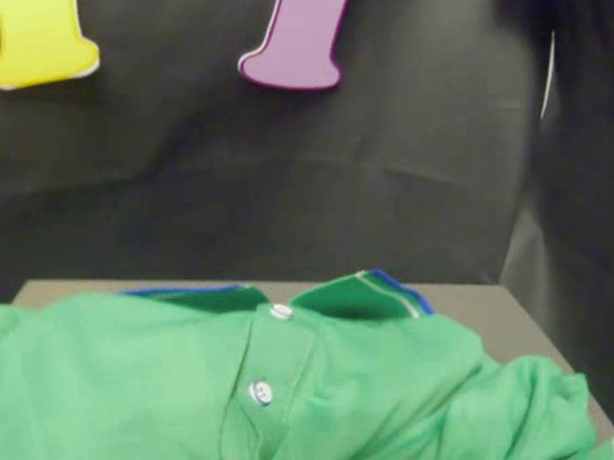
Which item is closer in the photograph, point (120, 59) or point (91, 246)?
point (120, 59)

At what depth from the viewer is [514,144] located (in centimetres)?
60.5

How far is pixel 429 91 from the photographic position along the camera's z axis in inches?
22.98

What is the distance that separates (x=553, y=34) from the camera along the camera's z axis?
48.1 cm

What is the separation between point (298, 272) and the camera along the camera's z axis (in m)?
0.706

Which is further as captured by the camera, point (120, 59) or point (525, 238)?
point (525, 238)

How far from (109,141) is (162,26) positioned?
0.642 ft

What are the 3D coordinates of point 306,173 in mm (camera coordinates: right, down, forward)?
(0, -97, 641)

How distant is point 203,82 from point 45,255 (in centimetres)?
37.1

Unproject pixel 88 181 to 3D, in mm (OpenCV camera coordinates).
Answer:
(-298, -90, 556)

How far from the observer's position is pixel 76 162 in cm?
53.8

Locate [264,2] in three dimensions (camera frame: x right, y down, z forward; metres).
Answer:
(-0.045, -0.358, 0.508)

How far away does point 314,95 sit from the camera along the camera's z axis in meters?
0.591

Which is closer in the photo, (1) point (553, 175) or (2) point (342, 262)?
(1) point (553, 175)

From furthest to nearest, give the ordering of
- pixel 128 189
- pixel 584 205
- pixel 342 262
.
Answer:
1. pixel 342 262
2. pixel 128 189
3. pixel 584 205

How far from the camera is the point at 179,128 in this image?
563 mm

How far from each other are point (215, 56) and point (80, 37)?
0.592 ft

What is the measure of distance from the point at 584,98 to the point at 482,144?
0.189 metres

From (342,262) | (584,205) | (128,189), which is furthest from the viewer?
(342,262)

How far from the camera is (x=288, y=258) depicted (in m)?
0.692

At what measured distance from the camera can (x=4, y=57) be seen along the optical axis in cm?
42.9

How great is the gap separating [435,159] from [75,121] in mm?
505

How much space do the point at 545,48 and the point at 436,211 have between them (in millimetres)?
361
